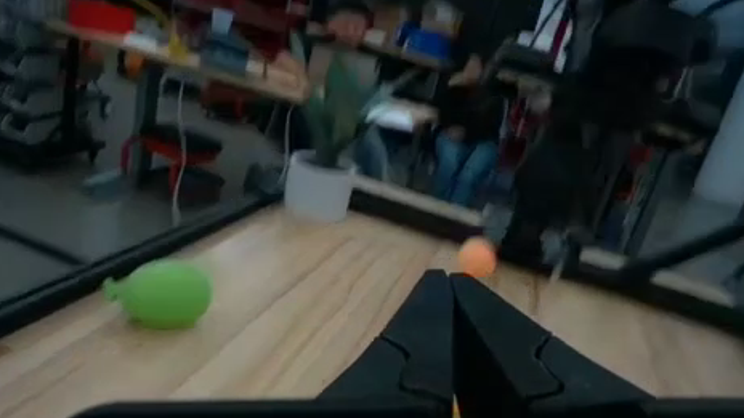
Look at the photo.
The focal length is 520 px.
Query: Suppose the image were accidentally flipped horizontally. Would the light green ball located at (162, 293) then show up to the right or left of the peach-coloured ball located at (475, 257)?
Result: Right.
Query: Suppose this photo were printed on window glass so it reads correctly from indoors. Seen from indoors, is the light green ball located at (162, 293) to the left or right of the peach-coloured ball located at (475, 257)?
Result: Left.
